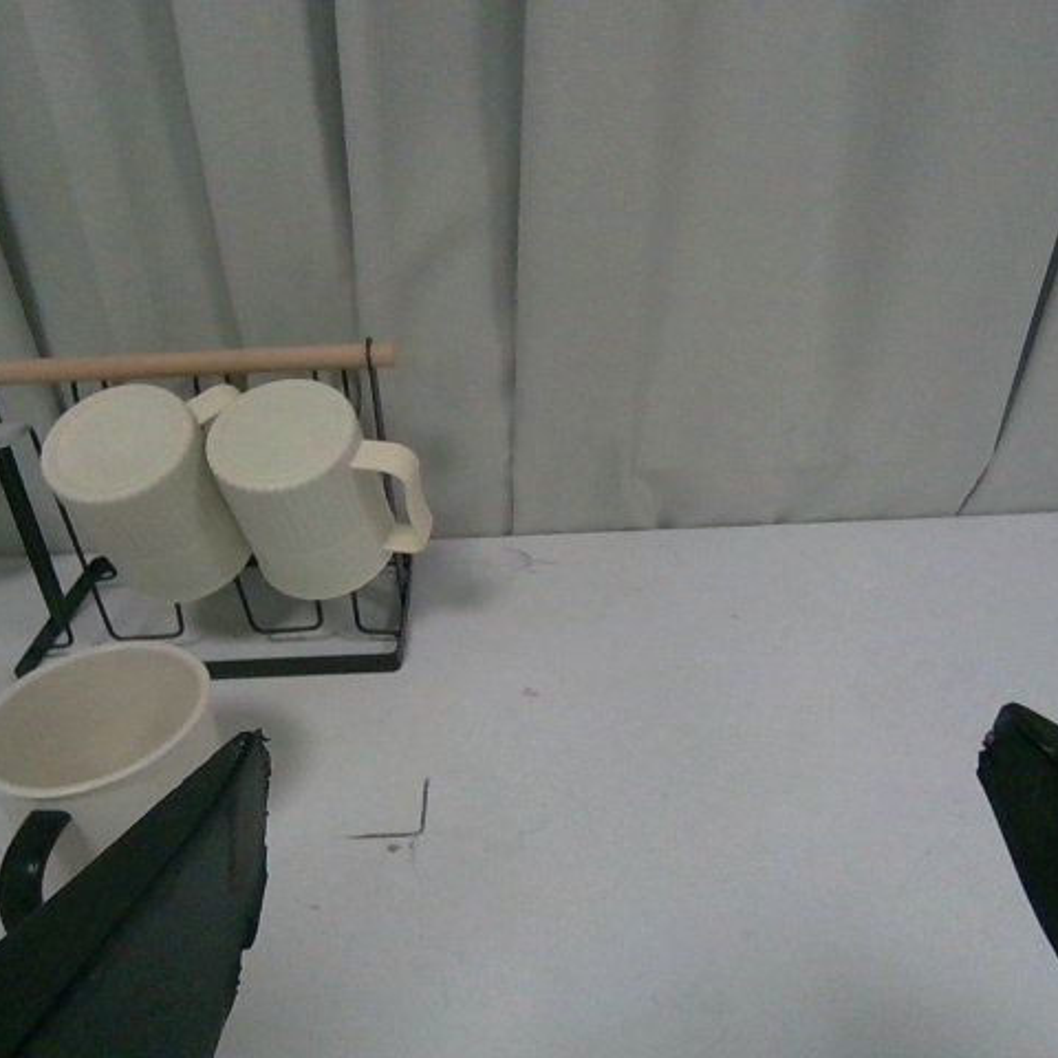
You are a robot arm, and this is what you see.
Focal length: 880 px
Input: Measured side to side, is the cup at <294, 463> larger than 40 mm?
1) Yes
2) No
Output: 1) Yes
Input: Which is further off, the cup at <294, 463> or the rack at <333, 638>?
1) the rack
2) the cup
Output: 1) the rack
